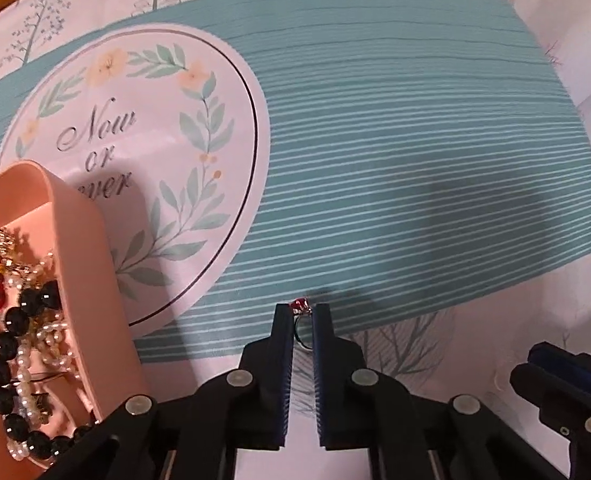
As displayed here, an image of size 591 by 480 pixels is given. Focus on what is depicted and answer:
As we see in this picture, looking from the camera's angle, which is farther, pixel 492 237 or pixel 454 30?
pixel 454 30

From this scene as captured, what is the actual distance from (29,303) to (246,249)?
0.13 metres

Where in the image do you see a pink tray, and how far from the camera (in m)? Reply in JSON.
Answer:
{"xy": [86, 273], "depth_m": 0.137}

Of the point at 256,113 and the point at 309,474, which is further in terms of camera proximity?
the point at 256,113

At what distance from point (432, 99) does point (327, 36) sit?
0.278 ft

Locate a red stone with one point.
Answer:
(300, 309)

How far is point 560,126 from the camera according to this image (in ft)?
0.62

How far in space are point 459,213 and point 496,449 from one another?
0.15 metres

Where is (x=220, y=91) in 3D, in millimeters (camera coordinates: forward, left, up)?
(190, 48, 93)

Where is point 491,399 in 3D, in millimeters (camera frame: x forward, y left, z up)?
(153, -114, -95)

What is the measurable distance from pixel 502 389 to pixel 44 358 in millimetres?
270

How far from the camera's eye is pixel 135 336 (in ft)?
0.53

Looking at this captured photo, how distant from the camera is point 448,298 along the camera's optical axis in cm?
16.7

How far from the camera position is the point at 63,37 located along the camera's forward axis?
0.21 m

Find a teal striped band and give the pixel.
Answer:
(393, 153)

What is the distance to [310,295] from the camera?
16.8cm

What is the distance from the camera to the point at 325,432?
0.228 ft

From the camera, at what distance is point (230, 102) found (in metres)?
0.19

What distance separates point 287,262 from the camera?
0.17 metres
